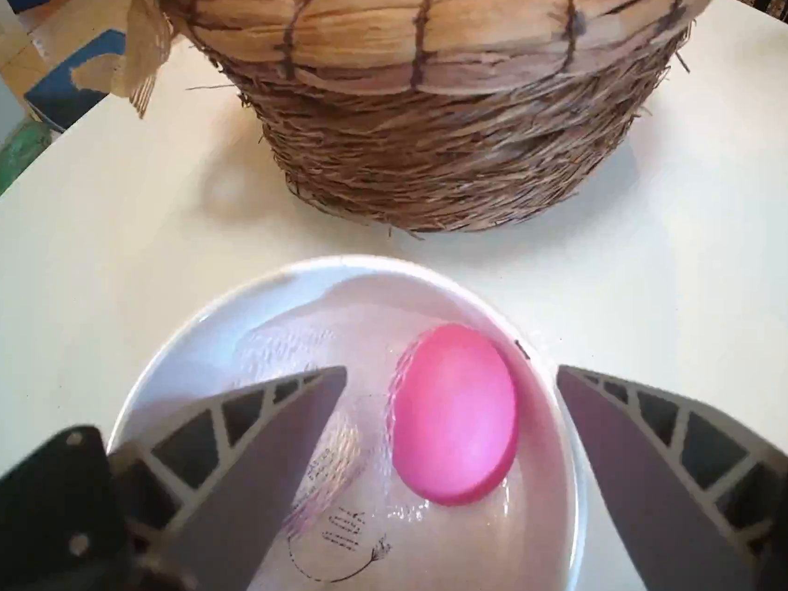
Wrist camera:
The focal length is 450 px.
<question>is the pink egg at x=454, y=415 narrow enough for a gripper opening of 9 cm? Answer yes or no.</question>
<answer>yes</answer>
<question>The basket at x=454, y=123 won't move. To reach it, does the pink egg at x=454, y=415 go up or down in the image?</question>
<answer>up</answer>
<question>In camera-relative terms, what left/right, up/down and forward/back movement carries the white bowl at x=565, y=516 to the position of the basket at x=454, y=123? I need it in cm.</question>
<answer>left 2.8 cm; up 10.9 cm; forward 3.1 cm</answer>
